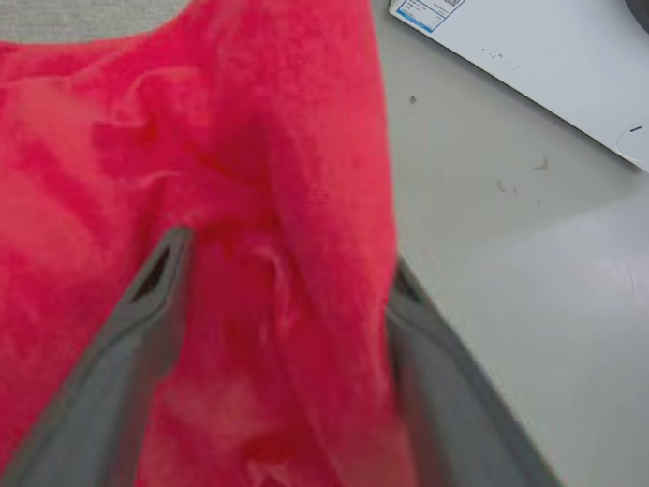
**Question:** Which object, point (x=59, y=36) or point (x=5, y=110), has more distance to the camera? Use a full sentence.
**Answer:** Of point (x=59, y=36) and point (x=5, y=110), the one farther from the camera is point (x=59, y=36).

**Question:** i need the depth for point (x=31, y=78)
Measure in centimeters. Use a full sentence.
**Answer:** The depth of point (x=31, y=78) is 12.7 centimeters.

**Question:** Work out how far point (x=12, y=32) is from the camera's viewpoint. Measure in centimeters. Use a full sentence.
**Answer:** From the viewpoint of this photo, point (x=12, y=32) is 13.9 centimeters away.

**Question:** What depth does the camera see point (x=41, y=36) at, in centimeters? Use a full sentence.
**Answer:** The distance from the camera to point (x=41, y=36) is 14.3 centimeters.

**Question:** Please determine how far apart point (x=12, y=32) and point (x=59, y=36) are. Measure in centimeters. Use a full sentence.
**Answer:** The distance from point (x=12, y=32) to point (x=59, y=36) is 1.5 centimeters.

